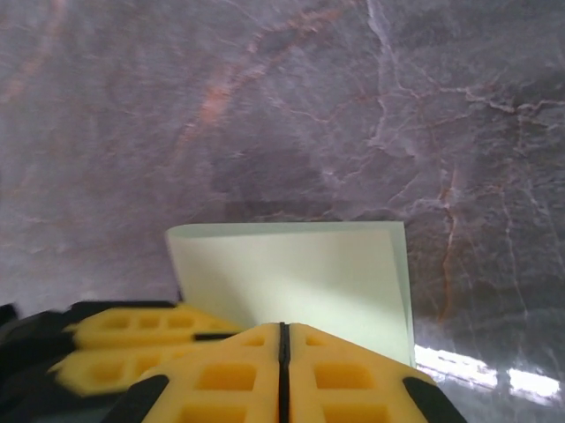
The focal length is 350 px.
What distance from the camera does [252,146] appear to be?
0.118 metres

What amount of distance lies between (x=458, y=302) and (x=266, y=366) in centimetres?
5.6

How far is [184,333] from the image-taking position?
125 mm

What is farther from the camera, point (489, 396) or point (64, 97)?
point (64, 97)

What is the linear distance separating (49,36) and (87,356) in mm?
163

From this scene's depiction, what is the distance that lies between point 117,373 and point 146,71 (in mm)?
113

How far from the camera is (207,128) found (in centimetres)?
12.8

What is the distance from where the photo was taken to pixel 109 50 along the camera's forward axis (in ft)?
0.496

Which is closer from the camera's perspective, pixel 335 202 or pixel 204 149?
pixel 335 202

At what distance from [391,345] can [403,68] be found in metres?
0.077

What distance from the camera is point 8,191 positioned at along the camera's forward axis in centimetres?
24.4

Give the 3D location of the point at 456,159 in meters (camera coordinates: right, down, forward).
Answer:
(0.042, -0.012, 0.085)

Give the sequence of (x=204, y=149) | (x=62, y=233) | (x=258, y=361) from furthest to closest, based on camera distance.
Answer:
1. (x=62, y=233)
2. (x=204, y=149)
3. (x=258, y=361)

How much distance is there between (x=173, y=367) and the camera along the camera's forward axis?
6.6cm

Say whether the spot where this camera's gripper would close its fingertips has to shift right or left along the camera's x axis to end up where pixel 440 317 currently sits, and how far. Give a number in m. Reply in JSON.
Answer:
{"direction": "right", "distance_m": 0.042}

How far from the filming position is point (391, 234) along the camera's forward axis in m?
0.098

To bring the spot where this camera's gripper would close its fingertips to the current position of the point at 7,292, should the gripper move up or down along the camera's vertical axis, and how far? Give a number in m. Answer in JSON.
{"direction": "down", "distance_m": 0.034}

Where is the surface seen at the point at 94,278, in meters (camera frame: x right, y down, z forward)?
(-0.111, 0.040, 0.198)

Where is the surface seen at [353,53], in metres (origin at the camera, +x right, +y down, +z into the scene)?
(0.018, -0.043, 0.094)

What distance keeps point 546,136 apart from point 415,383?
0.196 feet

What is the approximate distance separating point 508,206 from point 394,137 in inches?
1.27

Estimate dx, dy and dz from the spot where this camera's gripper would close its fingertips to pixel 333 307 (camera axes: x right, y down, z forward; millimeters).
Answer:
(14, -4, 15)

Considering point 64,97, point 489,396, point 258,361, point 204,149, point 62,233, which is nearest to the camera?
point 258,361

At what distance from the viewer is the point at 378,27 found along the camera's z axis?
3.51 inches

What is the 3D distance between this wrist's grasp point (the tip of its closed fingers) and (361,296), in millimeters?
26

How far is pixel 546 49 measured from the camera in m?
0.072

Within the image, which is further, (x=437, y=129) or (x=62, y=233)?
(x=62, y=233)
